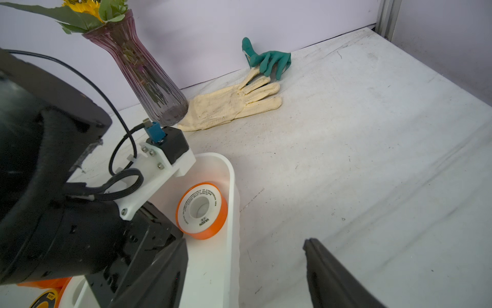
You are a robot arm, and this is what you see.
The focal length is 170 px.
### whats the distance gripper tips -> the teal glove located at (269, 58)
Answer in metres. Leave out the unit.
0.397

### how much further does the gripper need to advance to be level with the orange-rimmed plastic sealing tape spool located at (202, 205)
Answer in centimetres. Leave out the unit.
13.0

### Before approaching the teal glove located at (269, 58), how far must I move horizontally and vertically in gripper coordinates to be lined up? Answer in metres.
0.057 right, 0.087 up

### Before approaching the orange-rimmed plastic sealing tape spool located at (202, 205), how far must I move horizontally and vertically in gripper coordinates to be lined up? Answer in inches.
2.4 left, 3.7 down

